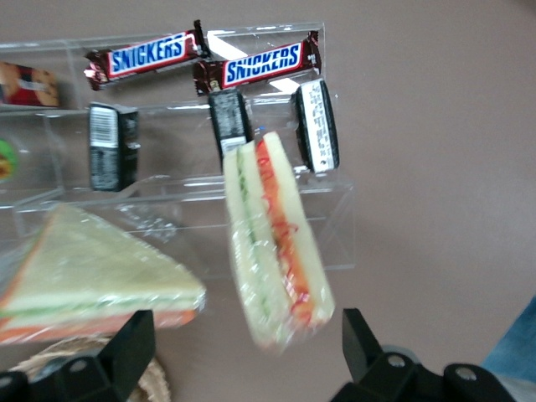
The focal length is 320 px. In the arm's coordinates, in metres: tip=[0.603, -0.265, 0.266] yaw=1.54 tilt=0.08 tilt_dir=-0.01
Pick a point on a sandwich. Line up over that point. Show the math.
Sandwich: at (272, 243)
Spot straight below the gripper: (256, 273)
Offset right in the image ≈ 0.011 m
Offset up in the image ≈ 0.014 m
Image right, in the arm's axes = (cos(yaw), sin(yaw)) = (cos(1.54), sin(1.54)) = (0.031, 1.000)
Image up, in the arm's axes = (-sin(yaw), cos(yaw)) = (-1.000, 0.031)
Move = offset right × image right + offset up × image up = 0.011 × (0.031, 1.000) + 0.014 × (-1.000, 0.031) = (-0.014, 0.011) m
Target = tip + move = (0.603, -0.265) + (-0.014, 0.011) = (0.589, -0.254) m
Distance to move = √((-0.014)² + 0.011²) = 0.018 m
Lined up already (within 0.02 m)? 0.018 < 0.02, so yes
